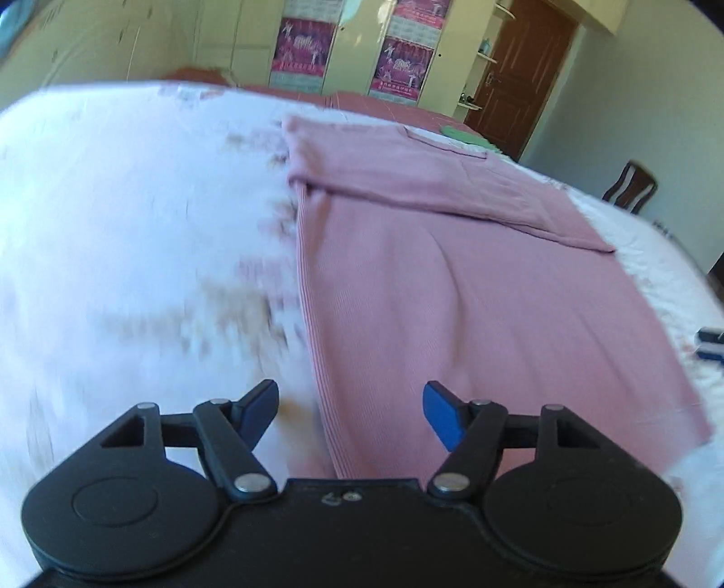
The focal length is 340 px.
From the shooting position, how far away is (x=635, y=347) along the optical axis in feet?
0.90

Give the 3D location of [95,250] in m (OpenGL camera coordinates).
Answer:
(-0.181, 0.040, -0.184)

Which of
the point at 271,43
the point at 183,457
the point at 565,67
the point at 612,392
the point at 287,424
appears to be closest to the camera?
the point at 183,457

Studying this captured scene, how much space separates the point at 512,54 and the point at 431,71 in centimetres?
106.6

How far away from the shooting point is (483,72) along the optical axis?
7.772ft

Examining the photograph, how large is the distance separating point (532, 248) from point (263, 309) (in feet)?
0.99

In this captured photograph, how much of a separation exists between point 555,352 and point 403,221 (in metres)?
0.17

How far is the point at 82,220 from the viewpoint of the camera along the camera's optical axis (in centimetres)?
19.8

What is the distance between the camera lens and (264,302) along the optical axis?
7.67 inches

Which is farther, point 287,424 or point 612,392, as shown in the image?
point 612,392

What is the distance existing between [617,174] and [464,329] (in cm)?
298.2

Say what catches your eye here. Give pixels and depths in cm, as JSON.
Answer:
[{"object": "white floral bedsheet", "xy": [113, 225], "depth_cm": 20.3}, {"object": "wooden chair", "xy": [631, 185], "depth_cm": 183.8}, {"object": "green cloth", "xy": [466, 135], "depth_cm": 158.5}, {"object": "pink ribbed garment", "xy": [452, 281], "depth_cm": 25.3}, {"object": "brown door", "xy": [520, 76], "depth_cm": 238.7}]

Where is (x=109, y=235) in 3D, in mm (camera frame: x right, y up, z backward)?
(-179, 53, -197)

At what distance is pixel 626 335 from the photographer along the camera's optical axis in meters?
0.28

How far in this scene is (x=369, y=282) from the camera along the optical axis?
0.23 meters

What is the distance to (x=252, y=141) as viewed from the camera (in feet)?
1.13

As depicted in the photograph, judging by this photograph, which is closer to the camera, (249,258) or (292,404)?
(292,404)

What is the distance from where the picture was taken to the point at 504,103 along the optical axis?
2.62m
